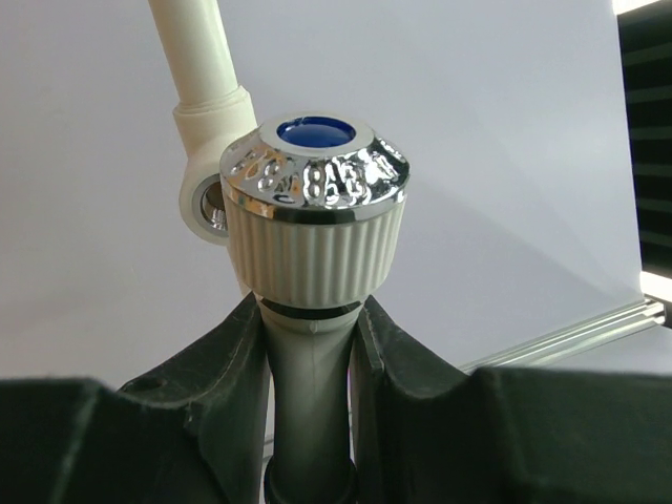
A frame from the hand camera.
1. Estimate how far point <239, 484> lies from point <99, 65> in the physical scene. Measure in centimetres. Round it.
52 cm.
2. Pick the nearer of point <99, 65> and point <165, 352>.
Point <99, 65>.
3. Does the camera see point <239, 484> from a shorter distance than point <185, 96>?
Yep.
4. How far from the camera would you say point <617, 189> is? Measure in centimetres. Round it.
68 cm.
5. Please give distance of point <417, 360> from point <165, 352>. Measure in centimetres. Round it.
54 cm.
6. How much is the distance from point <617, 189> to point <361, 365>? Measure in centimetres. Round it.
73 cm.
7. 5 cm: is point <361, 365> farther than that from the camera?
Yep.
